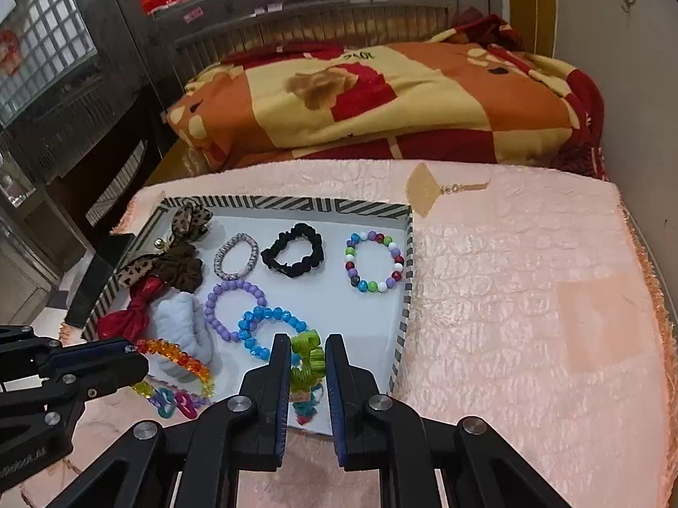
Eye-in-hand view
Is a small leftward camera yaw a good way to centre the pink quilted cloth at pixel column 534, row 331?
no
If the image's left-right axis were reversed, which side of the red bow would the black scrunchie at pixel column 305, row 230 be on: left or right?
left
Which direction, right or left, would you tug the pink quilted cloth at pixel column 534, row 331 to get it farther from the middle of the image?
right
To centre the red bow in view, should the wrist camera pan right or left?
left
